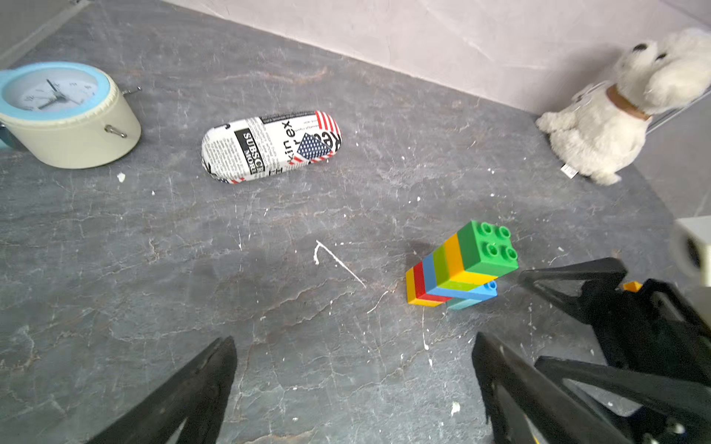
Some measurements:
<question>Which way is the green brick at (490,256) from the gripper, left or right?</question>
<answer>right</answer>
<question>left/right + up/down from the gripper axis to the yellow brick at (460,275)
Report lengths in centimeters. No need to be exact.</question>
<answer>right 8 centimeters, down 4 centimeters</answer>
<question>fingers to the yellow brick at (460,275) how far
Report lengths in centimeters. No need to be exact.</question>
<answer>~13 centimeters</answer>
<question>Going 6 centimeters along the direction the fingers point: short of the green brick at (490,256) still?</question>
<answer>yes</answer>
